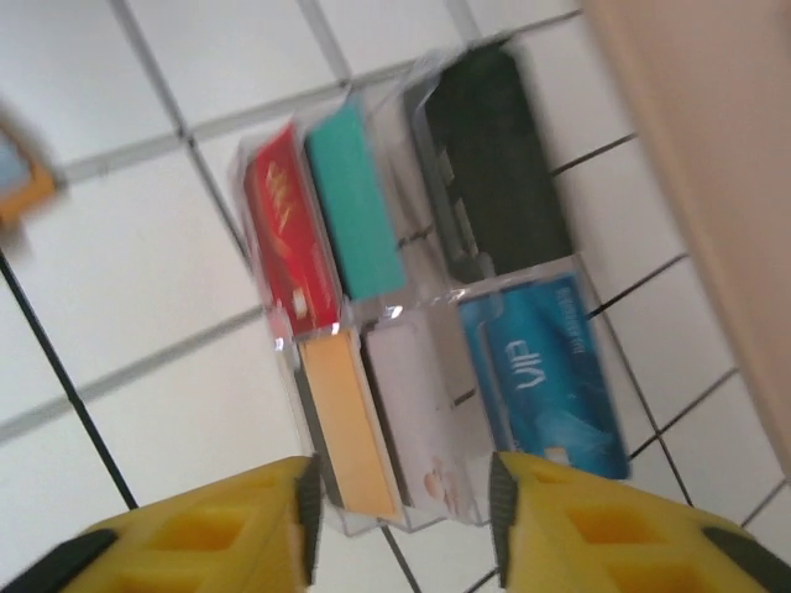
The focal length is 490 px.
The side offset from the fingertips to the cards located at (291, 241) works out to 5 centimetres left.
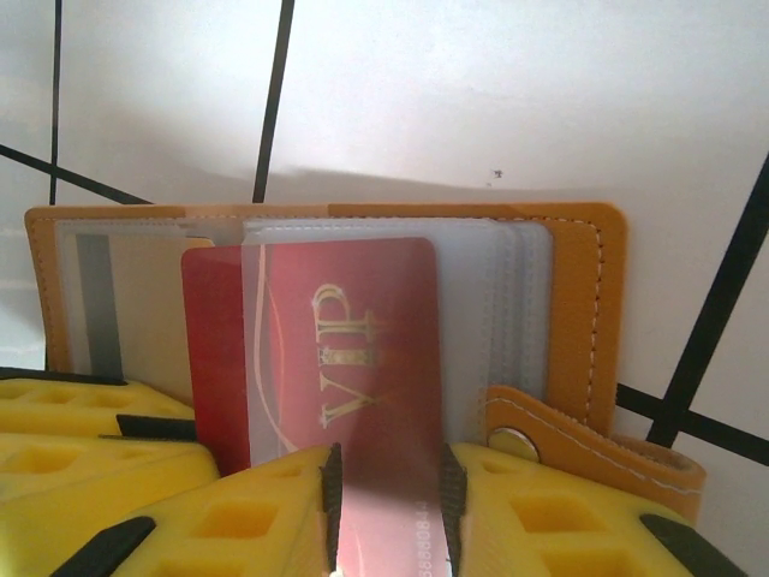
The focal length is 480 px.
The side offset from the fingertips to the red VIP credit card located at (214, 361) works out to 4 centimetres left.
